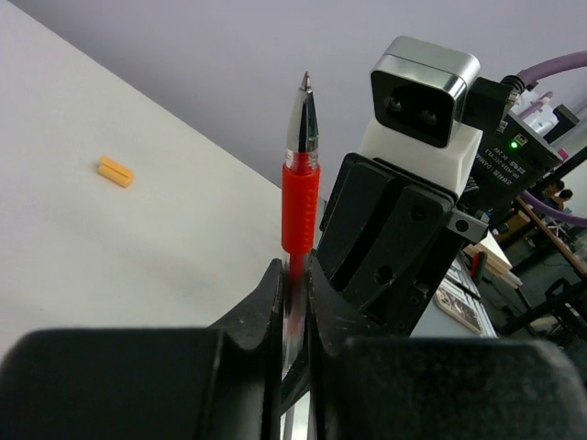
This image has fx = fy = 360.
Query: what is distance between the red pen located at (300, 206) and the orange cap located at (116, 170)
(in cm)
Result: 42.2
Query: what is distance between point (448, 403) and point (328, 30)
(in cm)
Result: 69.2
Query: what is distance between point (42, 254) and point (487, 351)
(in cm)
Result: 40.2
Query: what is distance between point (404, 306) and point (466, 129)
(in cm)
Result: 9.4
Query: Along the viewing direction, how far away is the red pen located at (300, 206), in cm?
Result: 10.6
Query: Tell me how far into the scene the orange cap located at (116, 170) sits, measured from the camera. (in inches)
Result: 17.9
